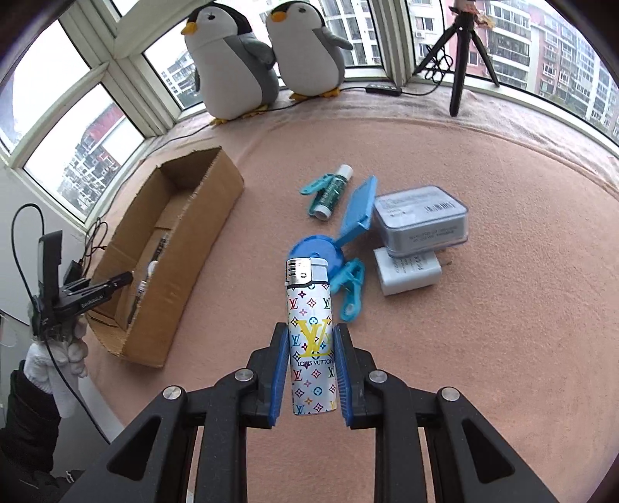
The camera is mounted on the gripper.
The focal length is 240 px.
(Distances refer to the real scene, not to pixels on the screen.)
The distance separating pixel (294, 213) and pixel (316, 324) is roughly 16 centimeters.
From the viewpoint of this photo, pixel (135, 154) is 56 centimeters away.
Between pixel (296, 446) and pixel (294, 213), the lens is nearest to pixel (296, 446).
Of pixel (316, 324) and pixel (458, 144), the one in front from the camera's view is pixel (316, 324).
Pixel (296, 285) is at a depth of 12 centimeters.
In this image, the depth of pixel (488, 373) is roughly 13 centimeters.
